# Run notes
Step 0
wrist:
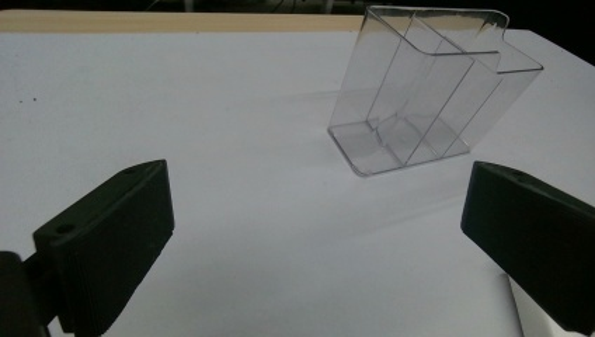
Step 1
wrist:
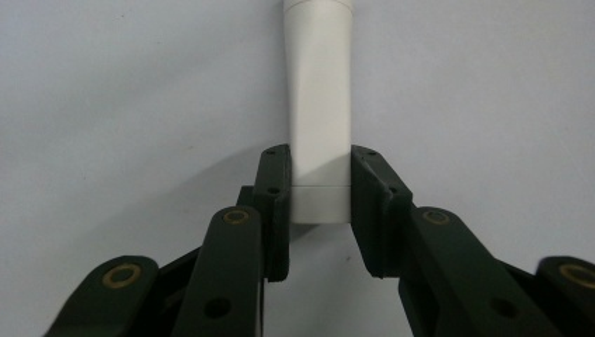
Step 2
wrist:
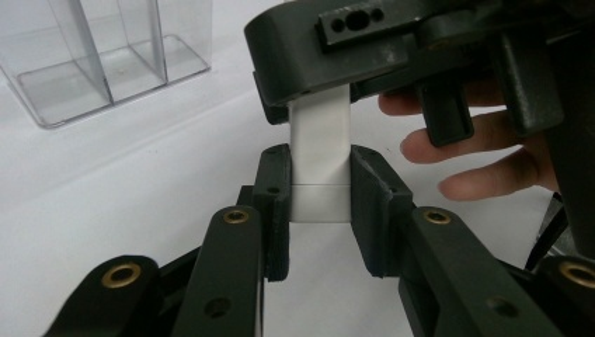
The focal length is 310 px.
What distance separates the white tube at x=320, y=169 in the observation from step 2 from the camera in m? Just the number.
0.102
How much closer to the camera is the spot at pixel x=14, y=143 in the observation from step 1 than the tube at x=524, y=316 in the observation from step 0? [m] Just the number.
0.081
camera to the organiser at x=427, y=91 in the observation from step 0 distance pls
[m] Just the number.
0.186
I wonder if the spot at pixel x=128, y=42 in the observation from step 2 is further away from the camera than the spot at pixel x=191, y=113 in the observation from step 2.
No
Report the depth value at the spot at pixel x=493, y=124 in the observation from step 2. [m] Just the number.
0.153
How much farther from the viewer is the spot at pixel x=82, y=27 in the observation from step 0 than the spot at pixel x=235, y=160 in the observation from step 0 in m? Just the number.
0.109
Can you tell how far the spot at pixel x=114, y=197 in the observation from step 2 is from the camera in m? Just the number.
0.172
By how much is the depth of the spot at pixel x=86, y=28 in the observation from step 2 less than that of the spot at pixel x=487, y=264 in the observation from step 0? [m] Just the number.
0.038
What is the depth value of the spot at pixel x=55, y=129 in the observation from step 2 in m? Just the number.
0.189
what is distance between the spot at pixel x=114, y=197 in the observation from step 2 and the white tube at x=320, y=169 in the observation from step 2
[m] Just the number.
0.133
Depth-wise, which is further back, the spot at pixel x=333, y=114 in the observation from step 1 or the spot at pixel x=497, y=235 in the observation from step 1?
spot at pixel x=497, y=235 in the observation from step 1
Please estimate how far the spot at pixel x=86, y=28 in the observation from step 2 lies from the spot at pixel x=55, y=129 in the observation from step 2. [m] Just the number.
0.068
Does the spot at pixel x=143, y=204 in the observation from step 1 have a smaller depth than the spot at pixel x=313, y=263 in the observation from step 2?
Yes
